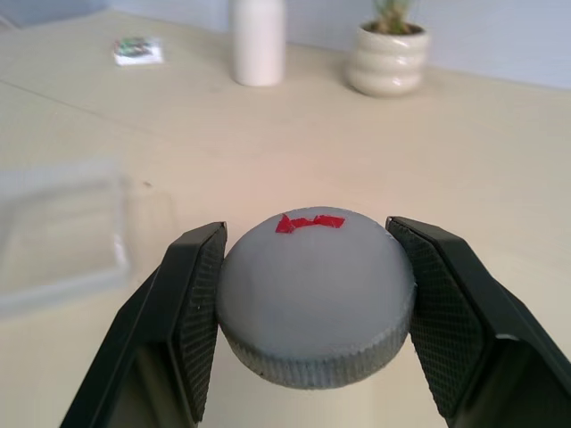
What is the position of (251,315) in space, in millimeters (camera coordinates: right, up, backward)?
(-6, -21, -75)

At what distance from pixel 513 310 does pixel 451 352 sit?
0.56 inches

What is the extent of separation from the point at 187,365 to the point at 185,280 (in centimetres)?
1.5

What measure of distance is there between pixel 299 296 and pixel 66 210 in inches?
10.31

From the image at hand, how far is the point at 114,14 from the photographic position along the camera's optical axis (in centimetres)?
80.8

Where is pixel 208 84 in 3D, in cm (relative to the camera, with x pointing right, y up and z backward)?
(-10.1, 17.9, -48.5)

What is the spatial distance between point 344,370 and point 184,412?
0.031m

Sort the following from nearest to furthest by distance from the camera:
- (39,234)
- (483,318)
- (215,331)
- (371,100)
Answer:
(483,318)
(215,331)
(39,234)
(371,100)

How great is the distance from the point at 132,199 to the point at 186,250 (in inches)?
9.04

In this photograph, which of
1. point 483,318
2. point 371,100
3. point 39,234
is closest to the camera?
point 483,318

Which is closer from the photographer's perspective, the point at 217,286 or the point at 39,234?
the point at 217,286

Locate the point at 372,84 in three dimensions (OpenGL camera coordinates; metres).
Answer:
(0.114, 0.164, -0.443)

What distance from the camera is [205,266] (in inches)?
3.05

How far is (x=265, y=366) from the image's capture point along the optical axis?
0.069 metres

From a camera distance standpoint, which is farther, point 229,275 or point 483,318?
point 229,275

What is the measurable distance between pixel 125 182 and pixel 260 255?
0.253 m

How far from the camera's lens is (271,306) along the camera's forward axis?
7.4 cm

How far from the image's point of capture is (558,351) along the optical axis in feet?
0.189

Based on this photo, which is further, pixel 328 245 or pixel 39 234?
pixel 39 234

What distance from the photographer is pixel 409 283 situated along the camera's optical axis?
79 mm

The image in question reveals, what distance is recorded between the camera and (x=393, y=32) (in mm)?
436

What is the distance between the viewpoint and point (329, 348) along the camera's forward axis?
0.066m

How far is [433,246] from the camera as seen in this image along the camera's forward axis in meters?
0.076
